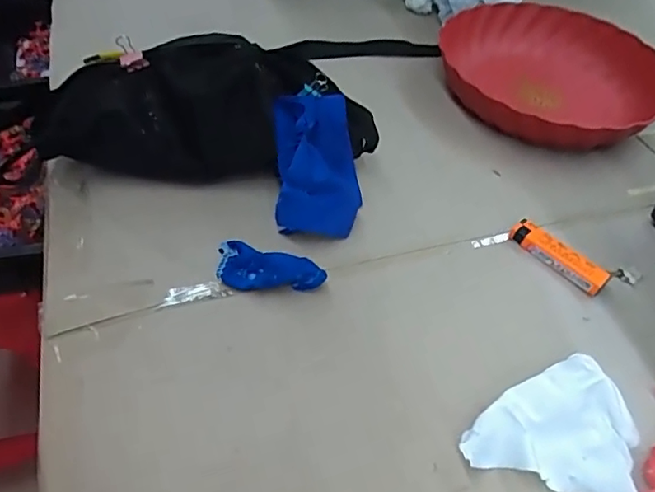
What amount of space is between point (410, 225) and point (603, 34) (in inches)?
16.32

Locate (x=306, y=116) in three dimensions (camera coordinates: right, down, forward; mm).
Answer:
(-17, -102, 431)

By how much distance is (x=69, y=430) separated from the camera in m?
0.344

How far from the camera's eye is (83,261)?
42.4cm

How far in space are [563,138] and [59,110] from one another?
46.1 cm

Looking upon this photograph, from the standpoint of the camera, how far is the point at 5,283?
0.667 metres

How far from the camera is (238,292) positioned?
0.406 m

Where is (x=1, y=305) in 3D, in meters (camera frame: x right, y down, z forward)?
(-0.414, 0.075, 0.693)

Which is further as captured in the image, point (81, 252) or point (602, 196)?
point (602, 196)

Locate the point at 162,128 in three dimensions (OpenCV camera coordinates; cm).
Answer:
(-14.1, -10.1, 46.6)

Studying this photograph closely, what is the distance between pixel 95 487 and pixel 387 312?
8.38 inches

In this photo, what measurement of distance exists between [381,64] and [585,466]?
1.555 feet

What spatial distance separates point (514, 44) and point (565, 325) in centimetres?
40.4

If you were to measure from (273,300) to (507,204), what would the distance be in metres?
0.231

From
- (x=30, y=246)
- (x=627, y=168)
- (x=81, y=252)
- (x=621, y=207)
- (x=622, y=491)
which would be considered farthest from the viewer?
(x=30, y=246)

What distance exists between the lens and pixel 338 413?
348 millimetres

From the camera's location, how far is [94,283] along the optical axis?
406 mm

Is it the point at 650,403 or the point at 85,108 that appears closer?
the point at 650,403

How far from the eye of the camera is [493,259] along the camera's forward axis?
442 millimetres

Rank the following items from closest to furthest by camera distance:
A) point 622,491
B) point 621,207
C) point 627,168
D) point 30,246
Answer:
point 622,491
point 621,207
point 627,168
point 30,246

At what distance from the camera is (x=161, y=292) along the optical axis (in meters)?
0.402

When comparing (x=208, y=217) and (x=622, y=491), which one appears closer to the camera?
(x=622, y=491)

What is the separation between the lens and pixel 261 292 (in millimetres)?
405
